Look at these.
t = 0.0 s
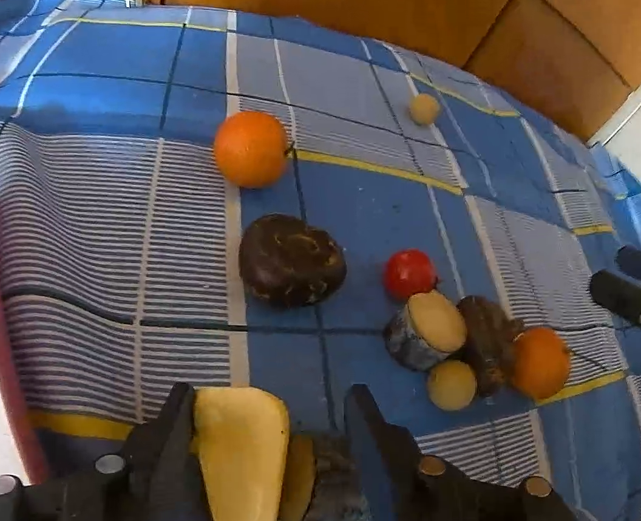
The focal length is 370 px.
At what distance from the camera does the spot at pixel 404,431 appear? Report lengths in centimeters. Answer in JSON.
{"estimate_cm": 8.7}
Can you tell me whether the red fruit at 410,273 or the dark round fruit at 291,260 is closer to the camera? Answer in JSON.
{"estimate": "dark round fruit"}
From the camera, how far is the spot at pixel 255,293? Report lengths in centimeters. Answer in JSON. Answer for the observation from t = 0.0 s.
{"estimate_cm": 14.6}
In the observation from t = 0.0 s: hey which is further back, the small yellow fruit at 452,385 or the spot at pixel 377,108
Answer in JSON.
{"estimate": "spot at pixel 377,108"}
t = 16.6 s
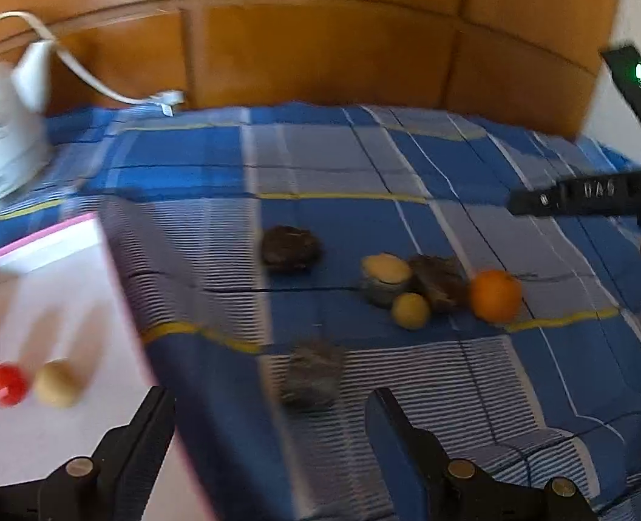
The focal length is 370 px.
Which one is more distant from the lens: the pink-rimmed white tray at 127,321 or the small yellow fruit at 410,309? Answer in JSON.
{"estimate": "small yellow fruit"}
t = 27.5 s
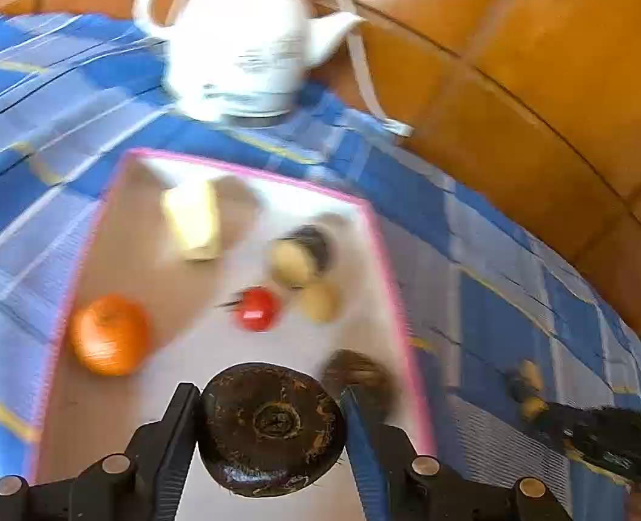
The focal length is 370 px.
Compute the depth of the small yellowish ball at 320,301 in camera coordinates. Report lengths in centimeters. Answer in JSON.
{"estimate_cm": 22.3}
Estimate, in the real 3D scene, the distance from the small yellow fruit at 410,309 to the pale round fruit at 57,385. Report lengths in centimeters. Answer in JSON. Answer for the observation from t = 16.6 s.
{"estimate_cm": 21.4}
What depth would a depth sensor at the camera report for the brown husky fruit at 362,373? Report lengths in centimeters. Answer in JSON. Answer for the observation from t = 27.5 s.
{"estimate_cm": 19.2}
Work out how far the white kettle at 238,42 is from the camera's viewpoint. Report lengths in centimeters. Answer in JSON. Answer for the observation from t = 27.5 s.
{"estimate_cm": 30.7}
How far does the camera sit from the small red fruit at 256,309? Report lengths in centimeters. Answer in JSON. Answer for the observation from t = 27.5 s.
{"estimate_cm": 19.9}
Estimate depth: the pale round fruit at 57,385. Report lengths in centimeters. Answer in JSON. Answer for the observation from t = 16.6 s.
{"estimate_cm": 15.0}
